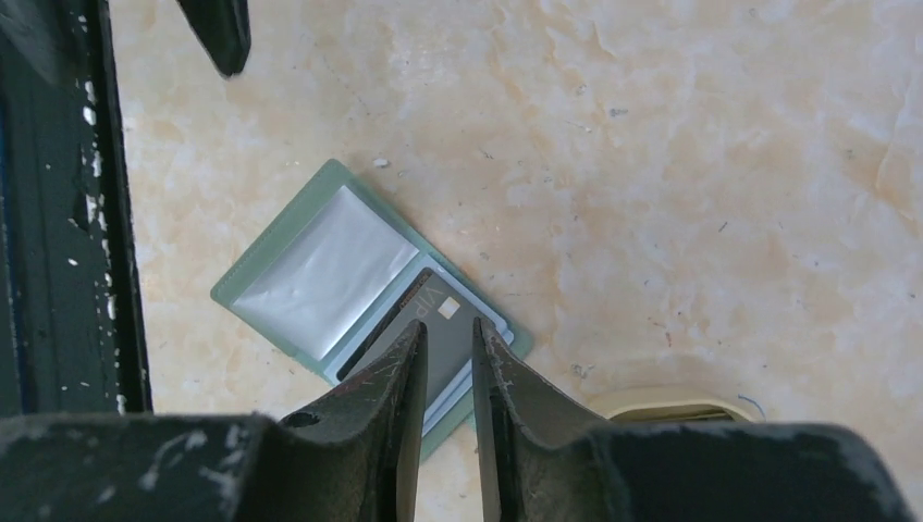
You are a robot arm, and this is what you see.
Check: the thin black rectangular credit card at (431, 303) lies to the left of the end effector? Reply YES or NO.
YES.
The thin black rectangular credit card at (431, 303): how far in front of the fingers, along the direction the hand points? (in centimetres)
Something like 7.8 centimetres.
